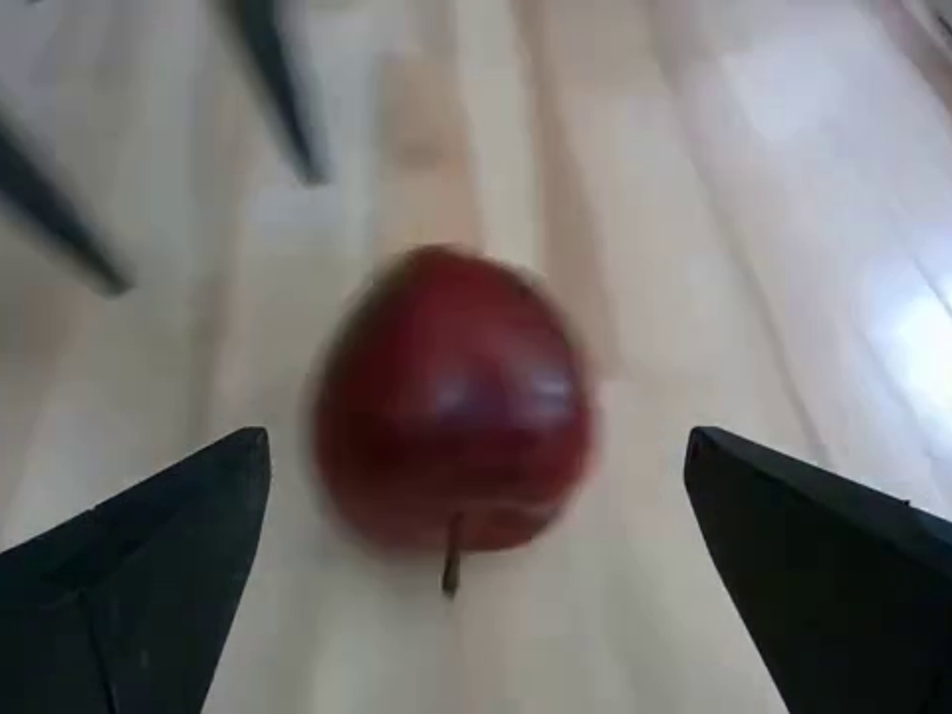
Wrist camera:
Q: lateral offset of the apple located at [455, 405] from the end effector's fingertips. Reply in plain English. For the fingers to line up with the apple located at [455, 405], the hand should shift 0.6cm to the left.
how far ahead of the gripper tips is the apple located at [455, 405] along its axis
Reply in plain English. Ignoring sideways offset, the apple located at [455, 405] is ahead of the fingertips along the gripper's pointing direction by 2.3cm.
